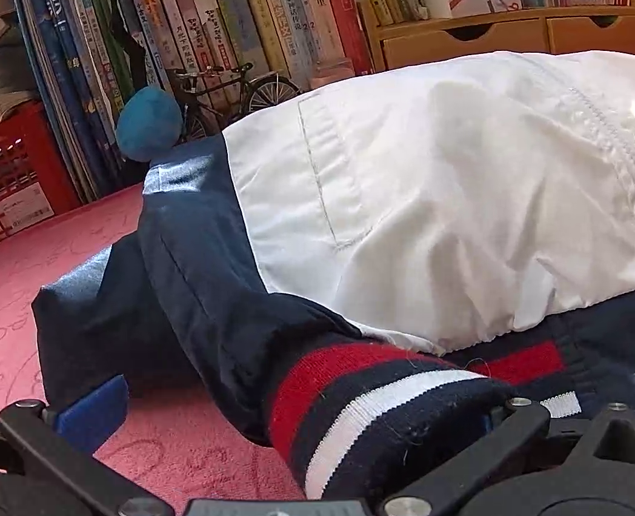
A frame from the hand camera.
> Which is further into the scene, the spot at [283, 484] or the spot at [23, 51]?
The spot at [23, 51]
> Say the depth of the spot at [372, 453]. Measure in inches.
3.5 inches
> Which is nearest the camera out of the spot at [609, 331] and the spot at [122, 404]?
The spot at [122, 404]
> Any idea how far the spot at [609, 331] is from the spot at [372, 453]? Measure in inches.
4.4 inches
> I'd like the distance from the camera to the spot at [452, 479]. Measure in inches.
2.6 inches
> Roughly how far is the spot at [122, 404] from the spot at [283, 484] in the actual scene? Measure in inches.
2.5 inches
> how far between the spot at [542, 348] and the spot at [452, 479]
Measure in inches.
3.9 inches
